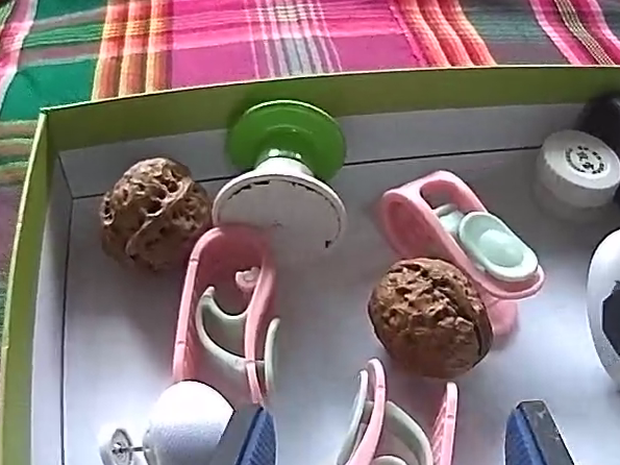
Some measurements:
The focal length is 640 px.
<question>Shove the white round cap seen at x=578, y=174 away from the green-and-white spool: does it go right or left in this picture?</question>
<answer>right</answer>
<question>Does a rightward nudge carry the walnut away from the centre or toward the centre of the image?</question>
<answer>away from the centre</answer>
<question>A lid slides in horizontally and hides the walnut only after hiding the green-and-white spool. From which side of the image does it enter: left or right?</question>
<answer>left</answer>
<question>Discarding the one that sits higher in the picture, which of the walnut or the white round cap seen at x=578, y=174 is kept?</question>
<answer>the walnut</answer>
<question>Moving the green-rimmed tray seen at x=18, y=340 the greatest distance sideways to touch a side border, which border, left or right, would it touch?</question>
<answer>right</answer>
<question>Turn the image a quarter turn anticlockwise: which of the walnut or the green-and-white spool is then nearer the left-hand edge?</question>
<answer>the green-and-white spool</answer>
